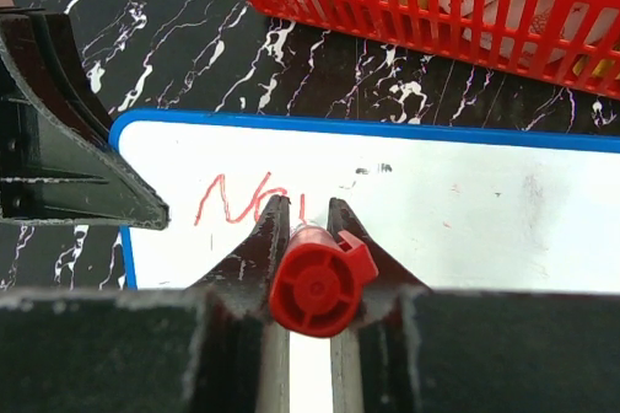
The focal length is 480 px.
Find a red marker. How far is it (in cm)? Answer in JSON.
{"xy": [323, 274], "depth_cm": 7.5}
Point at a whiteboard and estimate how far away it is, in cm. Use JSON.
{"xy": [479, 209], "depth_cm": 20.7}
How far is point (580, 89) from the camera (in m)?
0.344
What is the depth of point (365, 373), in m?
0.052
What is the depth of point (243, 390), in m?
0.056
